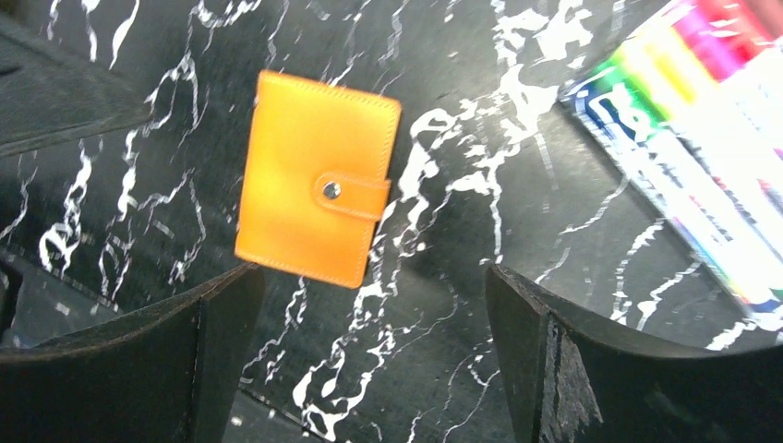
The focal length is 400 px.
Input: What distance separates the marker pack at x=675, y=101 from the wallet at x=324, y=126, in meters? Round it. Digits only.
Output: 0.16
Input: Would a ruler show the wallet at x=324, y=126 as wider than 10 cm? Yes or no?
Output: No
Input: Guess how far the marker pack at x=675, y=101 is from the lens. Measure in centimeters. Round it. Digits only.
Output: 18
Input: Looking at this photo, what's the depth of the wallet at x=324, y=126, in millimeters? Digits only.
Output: 209
